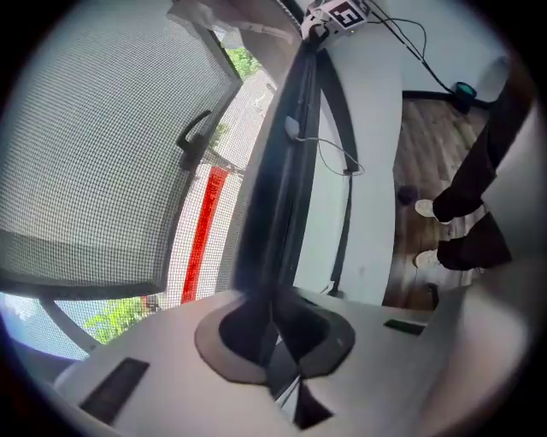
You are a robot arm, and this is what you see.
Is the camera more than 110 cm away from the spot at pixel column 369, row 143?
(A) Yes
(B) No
(B)
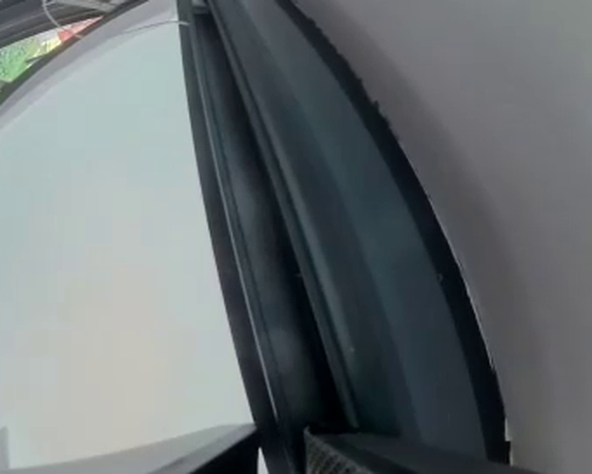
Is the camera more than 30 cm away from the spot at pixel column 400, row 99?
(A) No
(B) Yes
(A)
